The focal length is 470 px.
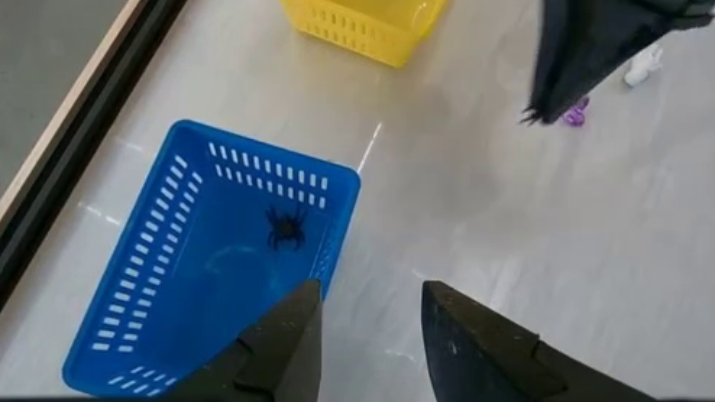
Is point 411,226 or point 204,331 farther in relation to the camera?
point 411,226

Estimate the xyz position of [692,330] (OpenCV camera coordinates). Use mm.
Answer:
(213, 83, 305)

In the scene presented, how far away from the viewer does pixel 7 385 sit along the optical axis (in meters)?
0.268

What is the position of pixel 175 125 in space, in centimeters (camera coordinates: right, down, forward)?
(-10.3, -4.3, 26.2)

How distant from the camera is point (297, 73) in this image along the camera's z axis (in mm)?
345

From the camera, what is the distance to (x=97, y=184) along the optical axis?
1.020 ft

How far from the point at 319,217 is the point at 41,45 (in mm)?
1396

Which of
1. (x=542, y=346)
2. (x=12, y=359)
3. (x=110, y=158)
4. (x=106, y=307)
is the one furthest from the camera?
(x=110, y=158)

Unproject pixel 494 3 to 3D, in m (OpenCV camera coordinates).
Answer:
(0.105, -0.152, 0.372)

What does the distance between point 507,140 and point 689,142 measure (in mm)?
130

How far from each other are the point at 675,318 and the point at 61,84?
1441 mm

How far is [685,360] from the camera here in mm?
299

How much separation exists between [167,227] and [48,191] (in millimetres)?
88

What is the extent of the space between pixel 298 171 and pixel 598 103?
22.9cm

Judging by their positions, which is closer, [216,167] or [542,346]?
[542,346]

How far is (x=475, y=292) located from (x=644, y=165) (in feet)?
0.505

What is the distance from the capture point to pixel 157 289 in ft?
0.921

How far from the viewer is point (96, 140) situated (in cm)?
31.4

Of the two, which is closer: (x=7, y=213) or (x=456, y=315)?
(x=456, y=315)

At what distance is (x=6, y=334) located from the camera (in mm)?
277

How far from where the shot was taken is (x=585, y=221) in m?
0.323

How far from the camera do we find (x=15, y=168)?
1170mm

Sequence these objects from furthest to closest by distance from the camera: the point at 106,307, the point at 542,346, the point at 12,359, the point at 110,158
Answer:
the point at 110,158, the point at 12,359, the point at 106,307, the point at 542,346
